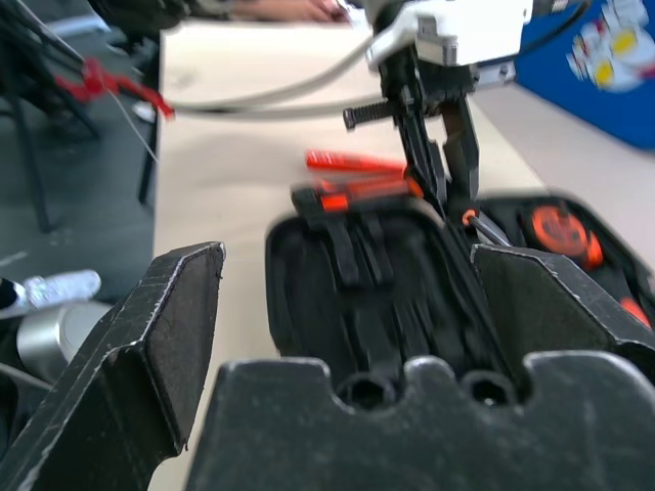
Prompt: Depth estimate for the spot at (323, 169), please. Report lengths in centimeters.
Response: Somewhere near 39.0 cm.

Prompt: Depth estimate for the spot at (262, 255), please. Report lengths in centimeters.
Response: Somewhere near 32.0 cm.

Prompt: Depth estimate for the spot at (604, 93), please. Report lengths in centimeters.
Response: Somewhere near 47.9 cm.

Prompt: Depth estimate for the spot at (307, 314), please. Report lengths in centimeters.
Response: Somewhere near 27.5 cm.

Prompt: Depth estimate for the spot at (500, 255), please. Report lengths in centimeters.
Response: Somewhere near 9.0 cm.

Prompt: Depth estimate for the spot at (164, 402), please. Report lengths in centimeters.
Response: Somewhere near 6.3 cm.

